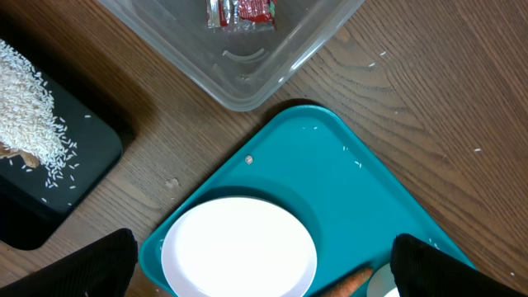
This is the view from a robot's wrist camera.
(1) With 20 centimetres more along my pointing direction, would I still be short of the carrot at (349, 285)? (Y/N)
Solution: N
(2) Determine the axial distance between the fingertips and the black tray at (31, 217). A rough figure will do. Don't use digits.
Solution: eighteen centimetres
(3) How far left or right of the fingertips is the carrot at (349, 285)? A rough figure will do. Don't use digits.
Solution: right by eleven centimetres
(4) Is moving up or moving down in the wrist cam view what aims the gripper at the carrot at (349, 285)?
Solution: down
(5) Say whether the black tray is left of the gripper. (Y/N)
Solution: Y
